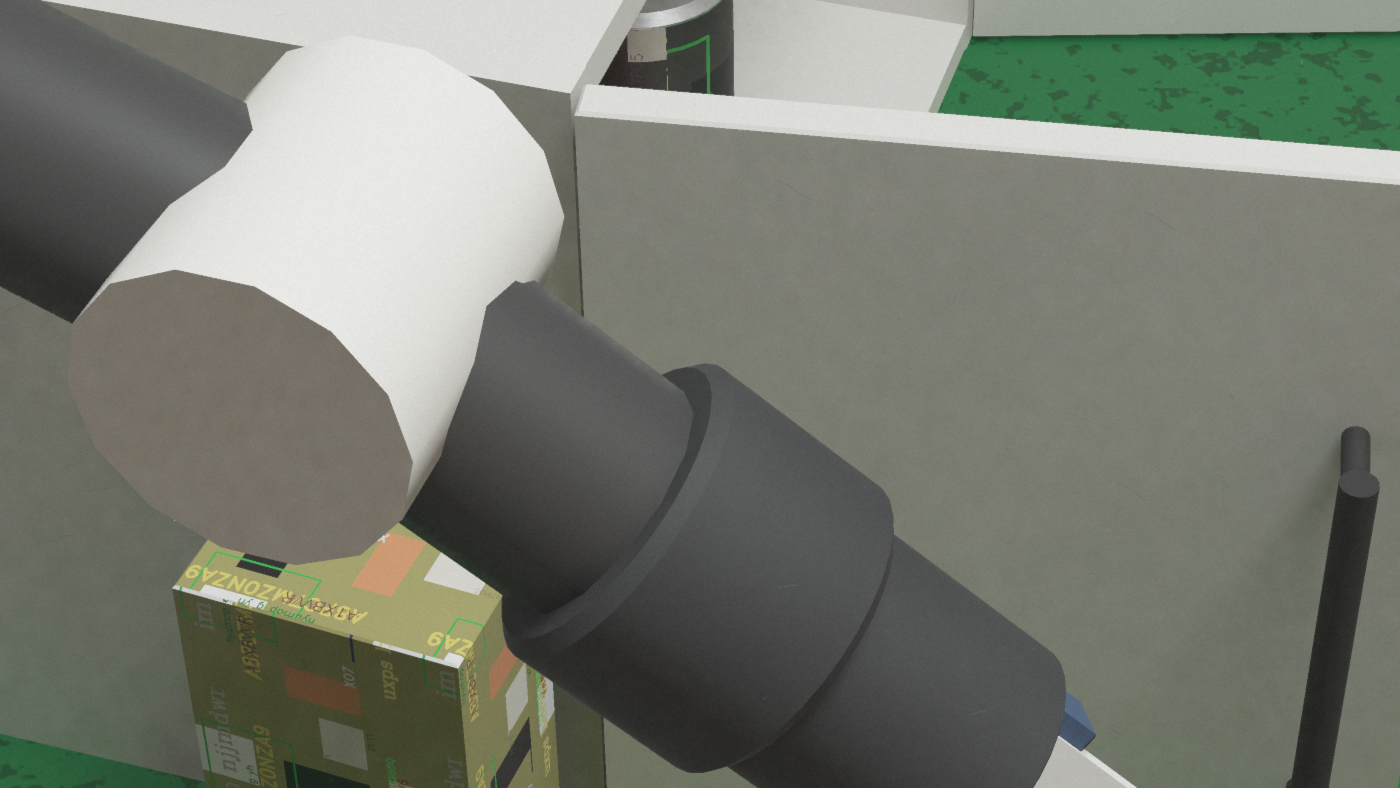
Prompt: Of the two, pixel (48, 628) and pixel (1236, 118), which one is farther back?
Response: pixel (1236, 118)

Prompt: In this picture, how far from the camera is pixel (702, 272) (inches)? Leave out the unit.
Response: 35.2

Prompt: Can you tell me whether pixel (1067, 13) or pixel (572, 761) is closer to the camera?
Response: pixel (572, 761)

